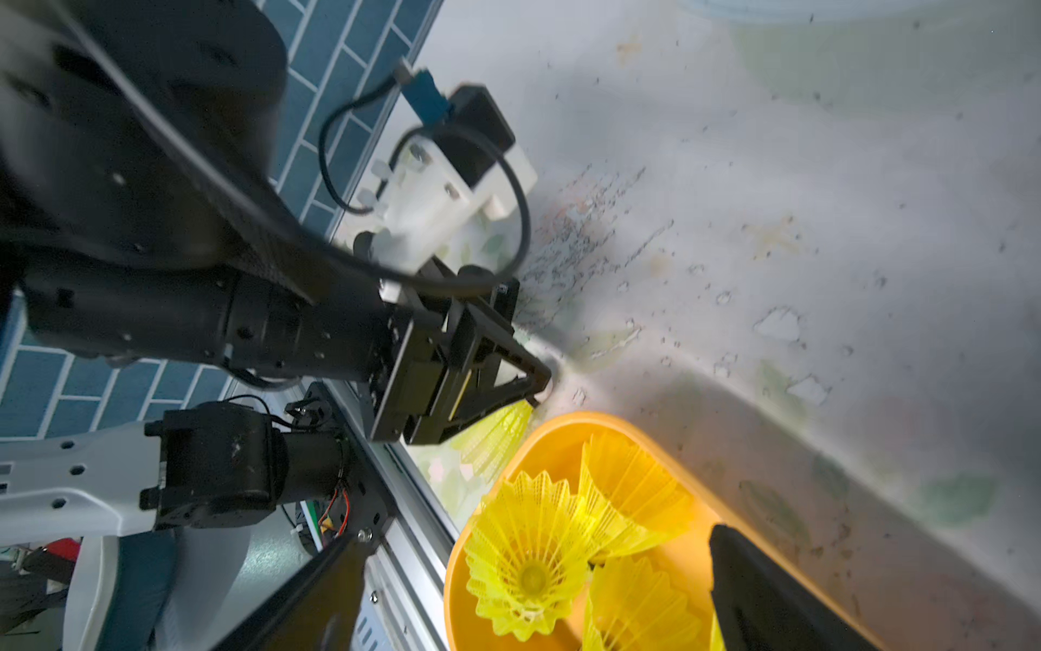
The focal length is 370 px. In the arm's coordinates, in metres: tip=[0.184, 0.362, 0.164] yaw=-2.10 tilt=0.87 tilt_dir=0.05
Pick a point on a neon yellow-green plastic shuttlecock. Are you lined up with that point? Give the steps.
Neon yellow-green plastic shuttlecock: pixel (526, 548)
Spot straight below the gripper: (643, 492)
Offset right in the picture ≈ -0.066 m
Offset up in the picture ≈ -0.033 m
Picture right, in the arm's axes = (cos(yaw), sin(yaw)) = (cos(-2.10), sin(-2.10)) = (-0.505, -0.863)
Picture up, in the arm's axes = (-sin(yaw), cos(yaw)) = (0.863, -0.505)
Move = offset right * picture right + offset up * picture up = -0.066 * (-0.505, -0.863) + (-0.033) * (0.863, -0.505) = (0.005, 0.074) m
Goal = tip + move = (0.184, 0.362) + (0.005, 0.074) = (0.189, 0.436) m
Distance to move = sqrt(0.005^2 + 0.074^2) = 0.074 m
Lined up (within 0.02 m)? 0.074 >= 0.02, so no
